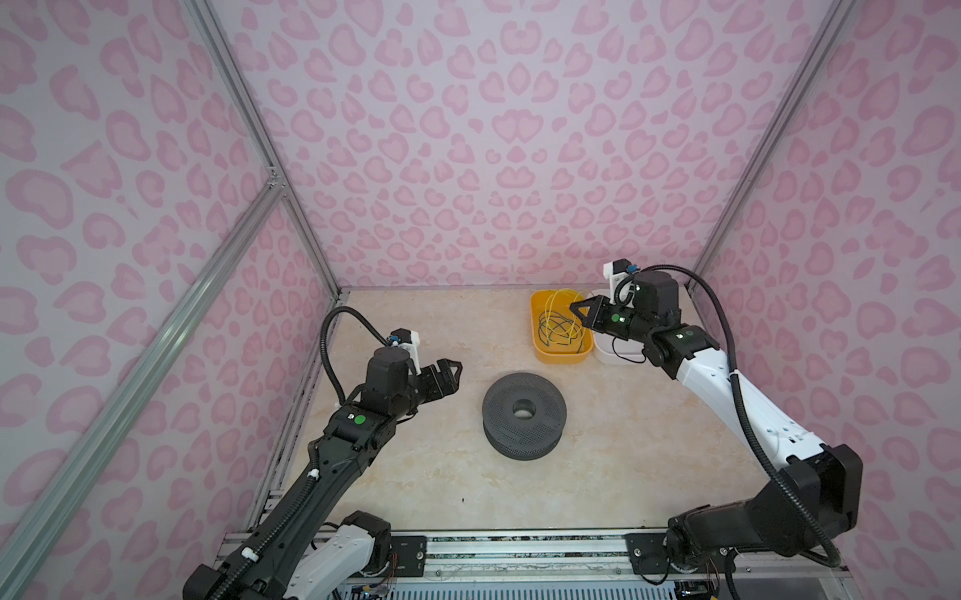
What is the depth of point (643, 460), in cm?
87.7
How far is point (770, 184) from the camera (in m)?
0.923
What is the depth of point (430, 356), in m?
1.071
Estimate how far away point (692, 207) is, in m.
1.048
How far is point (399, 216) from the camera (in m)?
1.064
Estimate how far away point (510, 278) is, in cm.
124.8
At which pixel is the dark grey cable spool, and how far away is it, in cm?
(531, 439), 83.7 cm
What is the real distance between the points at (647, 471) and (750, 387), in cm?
44.0
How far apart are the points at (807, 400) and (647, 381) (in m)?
0.334
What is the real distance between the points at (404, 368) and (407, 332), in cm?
13.5
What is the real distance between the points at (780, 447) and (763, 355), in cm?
64.7
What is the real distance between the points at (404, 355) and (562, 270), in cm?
75.2
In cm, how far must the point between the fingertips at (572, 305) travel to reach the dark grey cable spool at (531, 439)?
31.1
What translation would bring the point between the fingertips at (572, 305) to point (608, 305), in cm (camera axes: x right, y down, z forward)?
5.0, 0.2, -9.1
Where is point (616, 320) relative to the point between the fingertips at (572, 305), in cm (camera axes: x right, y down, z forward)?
5.7, 3.1, -11.4
